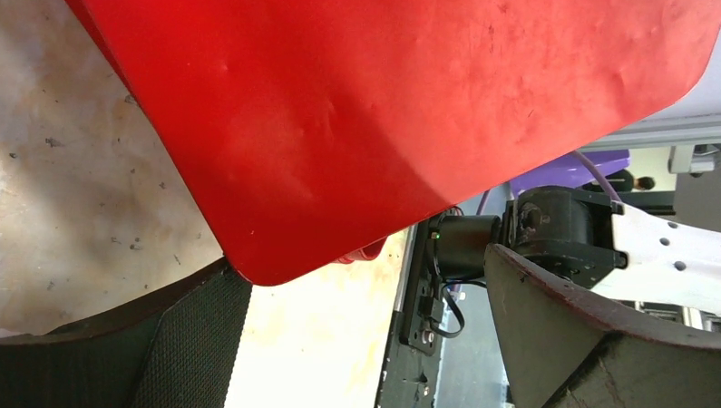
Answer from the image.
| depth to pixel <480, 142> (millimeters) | 128 |
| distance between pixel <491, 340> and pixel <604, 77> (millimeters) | 552 |
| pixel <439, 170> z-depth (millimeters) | 127 |
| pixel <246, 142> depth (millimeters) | 104 |
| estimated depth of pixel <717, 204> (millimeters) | 738 |
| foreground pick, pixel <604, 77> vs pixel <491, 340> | pixel <604, 77> |
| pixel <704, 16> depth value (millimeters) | 147 |
